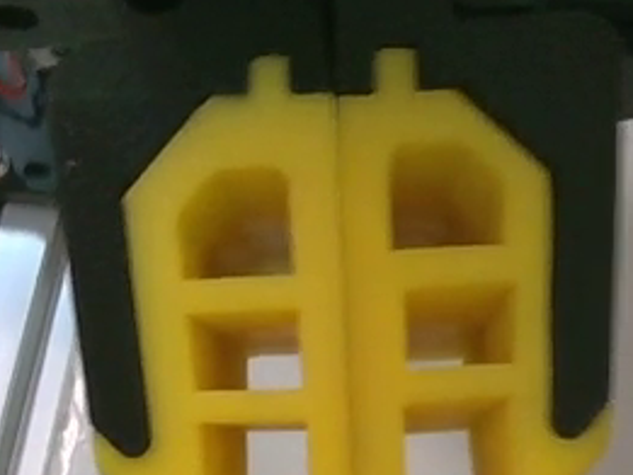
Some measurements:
Give the 3D distance separating the point at <129, 275> and the point at <294, 112>. (in cm) Reply in plain English.

The point at <129, 275> and the point at <294, 112> sit about 2.2 centimetres from each other.

Distance of the point at <590, 153> relative to the point at <217, 8>? (in cm) Reply in plain English.

In the real scene, the point at <217, 8> and the point at <590, 153> are separated by 3.7 centimetres, point to point.

The point at <78, 18> to the point at <495, 8>, how far? (in cm) Reply in plain English.

distance from the point at <78, 18> to the point at <495, 8> is roughly 5.1 centimetres

depth of the point at <452, 139>
(in cm) Reply in plain English.

The z-distance from the camera to the point at <452, 139> is 8.6 centimetres.

Please tell me the depth of the point at <129, 275> as seen from the camera. (in cm) Reply in plain English.

The camera's distance to the point at <129, 275> comes out to 9.0 centimetres.

Which object has the greater depth, the point at <78, 18> or the point at <294, 112>? Reply in plain English.

Measured from the camera, the farther of the point at <78, 18> and the point at <294, 112> is the point at <78, 18>.

What's the depth to the point at <590, 153>? (in cm) Reply in plain English.

From the lens, the point at <590, 153> is about 8.7 centimetres away.

